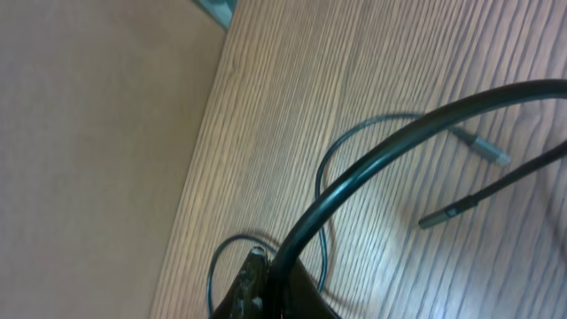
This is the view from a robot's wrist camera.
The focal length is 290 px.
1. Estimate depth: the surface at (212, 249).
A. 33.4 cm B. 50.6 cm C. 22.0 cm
A
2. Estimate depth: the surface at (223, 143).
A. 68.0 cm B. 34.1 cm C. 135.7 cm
B
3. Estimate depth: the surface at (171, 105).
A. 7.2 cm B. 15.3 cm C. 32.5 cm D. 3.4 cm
C
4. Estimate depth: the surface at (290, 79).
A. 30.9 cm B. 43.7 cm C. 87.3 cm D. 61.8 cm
A
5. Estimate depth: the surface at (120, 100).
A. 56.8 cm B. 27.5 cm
B
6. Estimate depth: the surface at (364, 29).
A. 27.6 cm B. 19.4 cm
A
